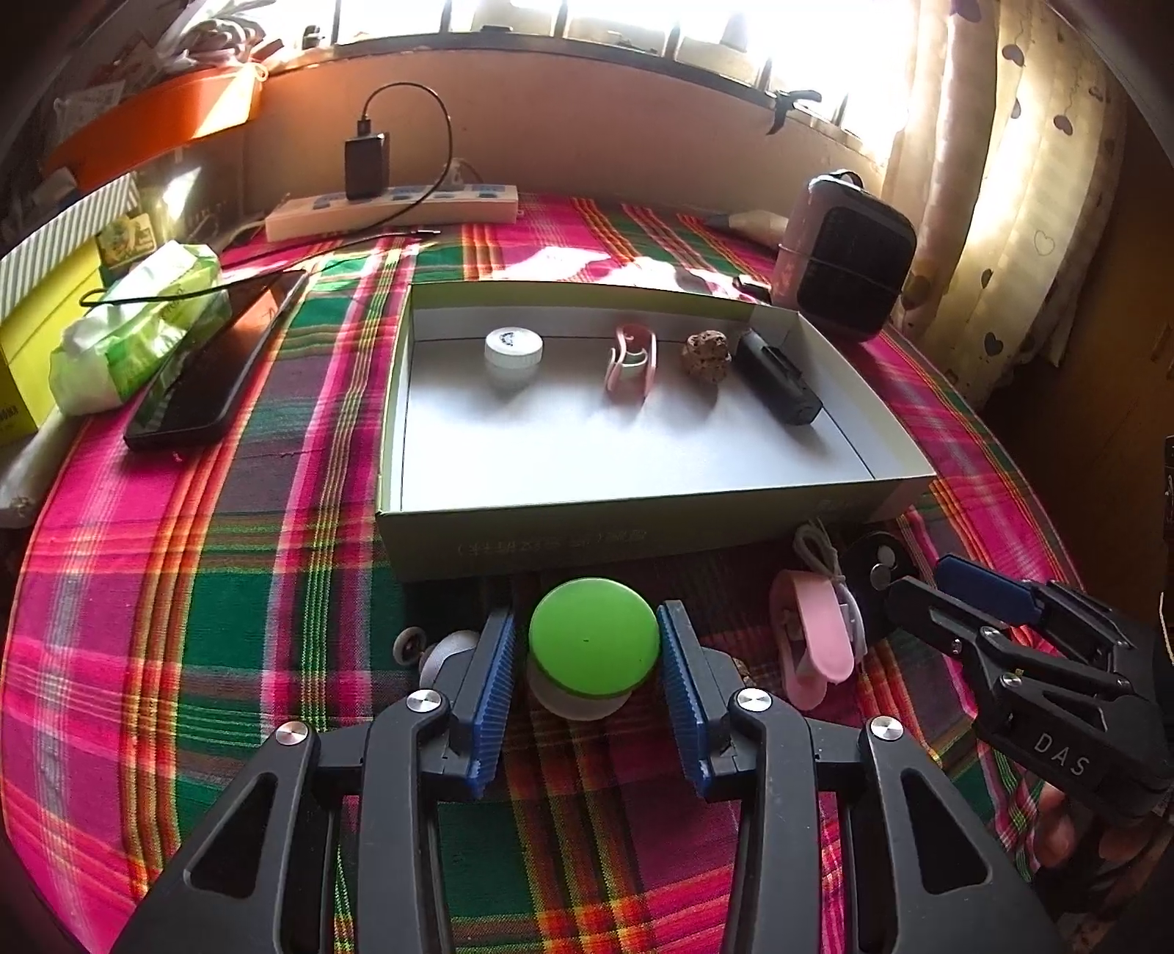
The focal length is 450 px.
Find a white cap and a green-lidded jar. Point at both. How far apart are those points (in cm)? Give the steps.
White cap: pixel (511, 349), depth ≈ 19.6 cm
Green-lidded jar: pixel (593, 630), depth ≈ 11.0 cm
Offset across the image ≈ 10.7 cm
Depth offset = 19.6 − 11.0 = 8.6 cm
Distance = √(offset across the image² + depth offset²) = √(10.7² + 8.6²) = 13.7 cm
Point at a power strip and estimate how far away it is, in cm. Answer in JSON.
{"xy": [328, 213], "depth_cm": 31.0}
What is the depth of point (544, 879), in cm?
9.1
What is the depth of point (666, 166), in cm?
47.0
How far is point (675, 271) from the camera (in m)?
0.343
